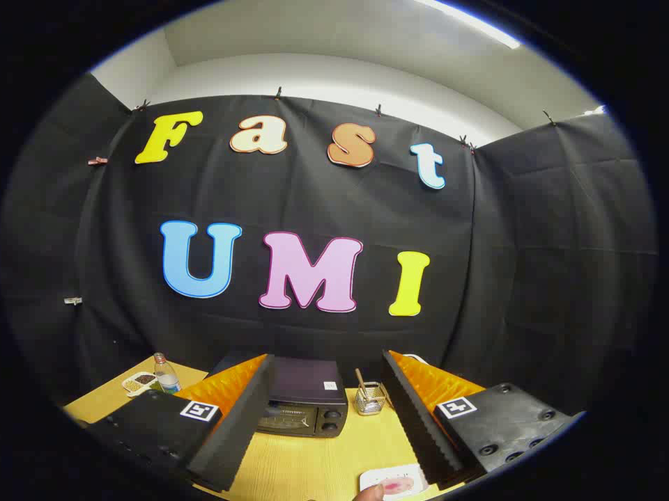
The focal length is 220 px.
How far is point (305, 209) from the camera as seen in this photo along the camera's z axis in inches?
30.43

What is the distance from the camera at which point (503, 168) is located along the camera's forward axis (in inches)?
33.63

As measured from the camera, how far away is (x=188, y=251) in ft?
2.205

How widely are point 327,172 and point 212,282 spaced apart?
0.623m

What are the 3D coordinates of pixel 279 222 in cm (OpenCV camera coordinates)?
(-19.0, -11.2, 75.1)

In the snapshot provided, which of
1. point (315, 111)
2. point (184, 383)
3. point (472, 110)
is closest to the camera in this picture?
point (184, 383)

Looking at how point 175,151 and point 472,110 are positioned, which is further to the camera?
point 472,110

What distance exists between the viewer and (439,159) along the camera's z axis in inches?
35.80

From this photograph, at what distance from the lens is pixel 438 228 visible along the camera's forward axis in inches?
34.39

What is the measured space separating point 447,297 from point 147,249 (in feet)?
4.066

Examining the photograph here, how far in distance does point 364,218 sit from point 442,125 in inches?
34.82

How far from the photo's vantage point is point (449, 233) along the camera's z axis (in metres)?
0.884

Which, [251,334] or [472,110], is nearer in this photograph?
[251,334]

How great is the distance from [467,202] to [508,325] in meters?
0.731

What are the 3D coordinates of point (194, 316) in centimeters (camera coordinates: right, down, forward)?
(-50.3, 27.2, 65.6)

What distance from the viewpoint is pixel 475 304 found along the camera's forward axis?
2.778 feet

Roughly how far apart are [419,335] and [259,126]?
121.1 centimetres

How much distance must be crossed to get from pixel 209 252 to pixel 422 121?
4.115ft

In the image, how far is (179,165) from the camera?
67.8 cm

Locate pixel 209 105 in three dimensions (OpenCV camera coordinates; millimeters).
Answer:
(-594, -805, 712)

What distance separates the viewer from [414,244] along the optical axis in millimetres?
842

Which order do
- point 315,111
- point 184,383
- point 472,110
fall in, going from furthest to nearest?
point 472,110 → point 315,111 → point 184,383

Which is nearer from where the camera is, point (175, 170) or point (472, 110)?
point (175, 170)
